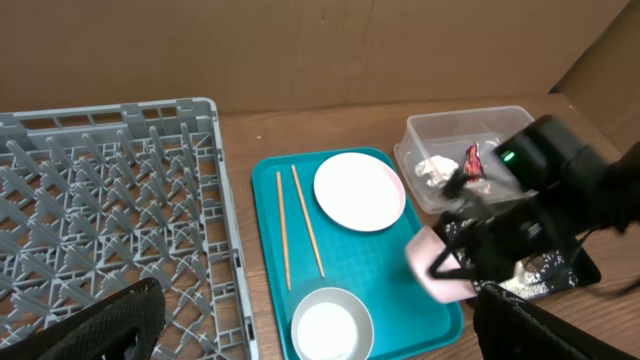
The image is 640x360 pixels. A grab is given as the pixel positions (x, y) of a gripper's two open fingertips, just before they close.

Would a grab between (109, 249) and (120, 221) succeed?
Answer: No

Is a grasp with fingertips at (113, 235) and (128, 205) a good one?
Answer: Yes

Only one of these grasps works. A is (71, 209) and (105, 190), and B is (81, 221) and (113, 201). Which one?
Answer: A

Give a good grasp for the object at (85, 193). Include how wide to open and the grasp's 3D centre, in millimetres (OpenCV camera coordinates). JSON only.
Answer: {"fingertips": [[76, 206], [100, 194]], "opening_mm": 39, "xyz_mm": [-396, 33, 549]}

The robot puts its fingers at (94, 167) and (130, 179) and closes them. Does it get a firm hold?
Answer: No

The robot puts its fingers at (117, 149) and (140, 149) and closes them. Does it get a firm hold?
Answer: No

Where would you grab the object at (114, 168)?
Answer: [[109, 163], [138, 169]]

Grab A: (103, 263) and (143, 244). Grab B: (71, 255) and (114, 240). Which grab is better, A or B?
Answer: A

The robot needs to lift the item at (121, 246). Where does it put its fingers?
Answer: [[113, 261], [136, 245]]

